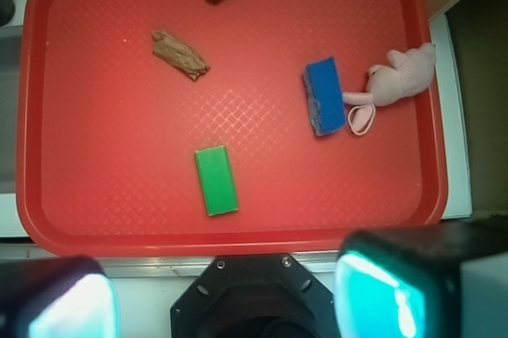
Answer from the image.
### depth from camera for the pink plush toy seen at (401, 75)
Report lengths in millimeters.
approx. 285mm

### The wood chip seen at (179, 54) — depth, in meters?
approx. 0.298m

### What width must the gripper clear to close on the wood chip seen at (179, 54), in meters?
approx. 0.025m

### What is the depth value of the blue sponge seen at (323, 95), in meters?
approx. 0.291m

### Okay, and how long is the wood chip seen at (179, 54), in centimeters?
approx. 6.4cm

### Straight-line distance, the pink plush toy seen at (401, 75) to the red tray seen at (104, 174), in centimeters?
approx. 30.1cm

